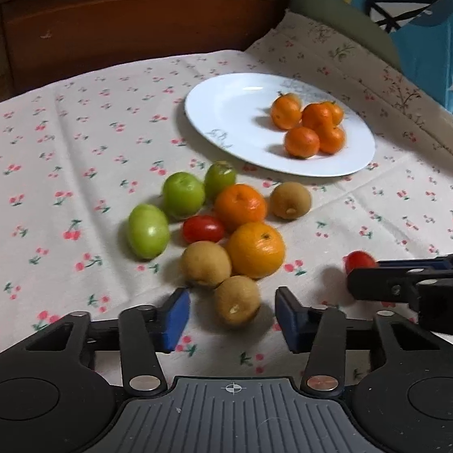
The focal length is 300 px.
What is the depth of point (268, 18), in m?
0.427
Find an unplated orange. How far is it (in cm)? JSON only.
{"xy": [255, 248], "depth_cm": 17.0}
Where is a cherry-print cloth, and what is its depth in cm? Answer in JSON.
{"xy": [20, 196], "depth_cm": 20.0}
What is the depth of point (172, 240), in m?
0.196
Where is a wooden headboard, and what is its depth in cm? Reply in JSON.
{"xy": [67, 20], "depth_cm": 29.7}
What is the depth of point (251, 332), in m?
0.160
